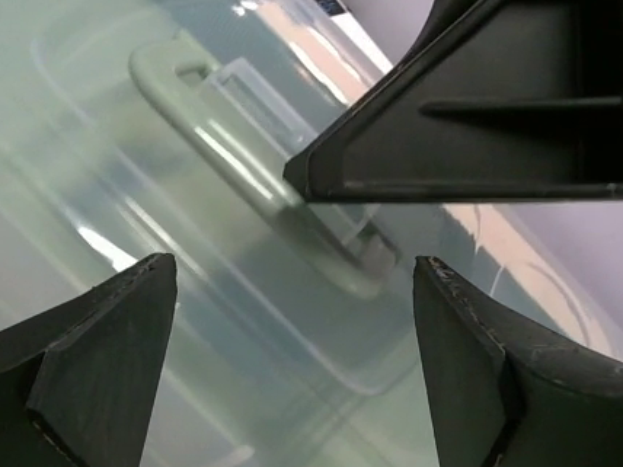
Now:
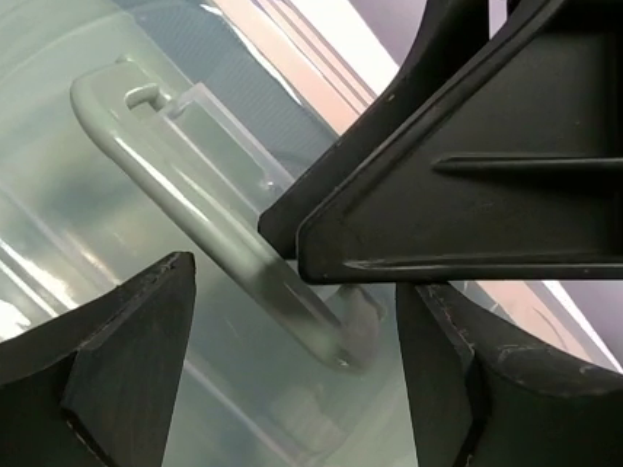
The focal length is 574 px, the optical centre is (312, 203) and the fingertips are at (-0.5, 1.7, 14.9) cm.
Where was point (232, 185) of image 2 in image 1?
[267, 135]
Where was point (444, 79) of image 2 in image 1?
[434, 39]
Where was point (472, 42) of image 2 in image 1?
[461, 13]
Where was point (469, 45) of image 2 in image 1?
[458, 15]
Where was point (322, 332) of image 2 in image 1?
[343, 269]
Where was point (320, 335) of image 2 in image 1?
[342, 271]
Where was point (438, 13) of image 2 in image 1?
out of view
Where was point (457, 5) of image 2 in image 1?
out of view
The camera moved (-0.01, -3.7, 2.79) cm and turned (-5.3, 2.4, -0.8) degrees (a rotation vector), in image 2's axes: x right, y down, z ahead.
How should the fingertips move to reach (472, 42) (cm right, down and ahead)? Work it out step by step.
In image 1: (461, 13)
Lens distortion: small
With the camera's turn undone = (461, 13) rotated by (5.3, -2.4, 0.8) degrees = (443, -44)
Disparity in y = -44 − 42 = -86 px
Pixels from centre = -44 − 203 = -247 px
Depth = (focal length × move down − pixels from centre × move ahead) ÷ disparity = (574 × (-3.7) − (-247) × 2.79) ÷ (-86) = (-2123.8 − (-689.13)) ÷ (-86) = -1434.67 ÷ (-86) = 16.7 cm
Right of the camera = (x − centre x) × depth ÷ focal length = (472 − 312) × 16.7 ÷ 574 = 4.7 cm
Down from the camera = (y − centre y) × depth ÷ focal length = (42 − 203) × 16.7 ÷ 574 = -4.7 cm
Offset = (right, down, depth) − fingertips = (4.7, -4.7, 16.7) − (-0.5, 1.7, 14.9) = (5.2, -6.4, 1.8) cm
Between the fingers? no
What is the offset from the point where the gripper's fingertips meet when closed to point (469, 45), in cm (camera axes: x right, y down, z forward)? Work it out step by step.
In image 1: (458, 15)
Lens distortion: small
With the camera's turn undone = (458, 15) rotated by (5.3, -2.4, 0.8) degrees = (440, -42)
Disparity in y = -42 − 45 = -87 px
Pixels from centre = -42 − 203 = -245 px
Depth = (focal length × move down − pixels from centre × move ahead) ÷ disparity = (574 × (-3.7) − (-245) × 2.79) ÷ (-87) = (-2123.8 − (-683.55)) ÷ (-87) = -1440.25 ÷ (-87) = 16.6 cm
Right of the camera = (x − centre x) × depth ÷ focal length = (469 − 312) × 16.6 ÷ 574 = 4.5 cm
Down from the camera = (y − centre y) × depth ÷ focal length = (45 − 203) × 16.6 ÷ 574 = -4.6 cm
Offset = (right, down, depth) − fingertips = (4.5, -4.6, 16.6) − (-0.5, 1.7, 14.9) = (5.0, -6.3, 1.7) cm
Between the fingers? no
